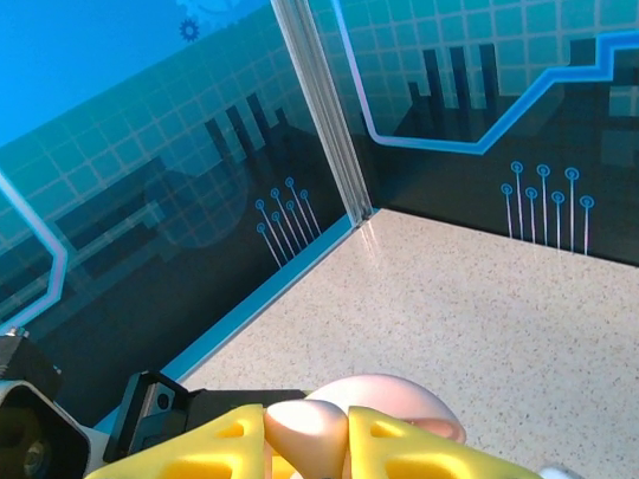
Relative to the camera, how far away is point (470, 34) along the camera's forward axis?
59.9cm

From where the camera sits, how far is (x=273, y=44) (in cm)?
77.3

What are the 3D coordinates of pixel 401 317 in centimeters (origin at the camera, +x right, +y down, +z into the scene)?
(11.9, 11.4, 67.2)

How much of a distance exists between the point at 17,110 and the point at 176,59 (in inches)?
8.89

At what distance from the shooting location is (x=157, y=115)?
0.674 meters

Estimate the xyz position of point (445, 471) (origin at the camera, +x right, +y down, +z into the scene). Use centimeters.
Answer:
(1.9, 3.5, 6.9)

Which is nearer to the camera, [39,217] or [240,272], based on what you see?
[39,217]

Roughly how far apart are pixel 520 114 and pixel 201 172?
0.467m

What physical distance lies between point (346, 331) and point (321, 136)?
0.379 meters

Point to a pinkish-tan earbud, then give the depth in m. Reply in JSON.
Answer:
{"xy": [311, 439], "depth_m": 0.079}

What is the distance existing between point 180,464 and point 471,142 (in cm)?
69.3

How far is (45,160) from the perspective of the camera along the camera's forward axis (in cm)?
59.0

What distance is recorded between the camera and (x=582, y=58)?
1.718 feet

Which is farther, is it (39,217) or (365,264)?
(365,264)

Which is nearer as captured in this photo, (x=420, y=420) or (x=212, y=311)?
(x=420, y=420)

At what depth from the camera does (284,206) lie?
0.863 m

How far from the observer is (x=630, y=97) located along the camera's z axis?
1.680ft

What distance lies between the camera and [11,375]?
0.347 ft
